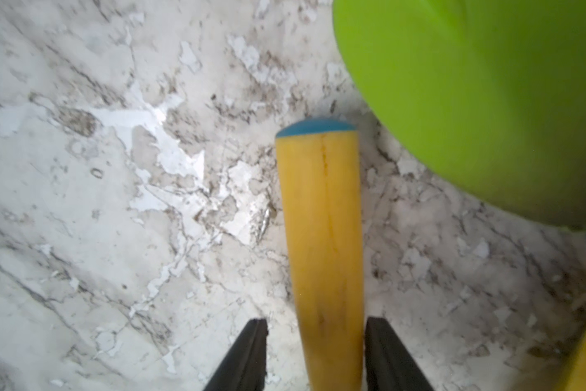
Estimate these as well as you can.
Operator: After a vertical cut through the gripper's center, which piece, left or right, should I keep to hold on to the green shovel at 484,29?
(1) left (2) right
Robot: 2
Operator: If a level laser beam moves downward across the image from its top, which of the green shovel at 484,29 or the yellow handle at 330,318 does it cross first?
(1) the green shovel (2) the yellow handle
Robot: 1
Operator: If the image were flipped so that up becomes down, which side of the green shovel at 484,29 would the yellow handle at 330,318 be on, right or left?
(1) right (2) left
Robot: 2
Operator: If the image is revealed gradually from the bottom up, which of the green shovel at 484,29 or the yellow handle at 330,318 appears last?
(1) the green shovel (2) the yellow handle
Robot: 1
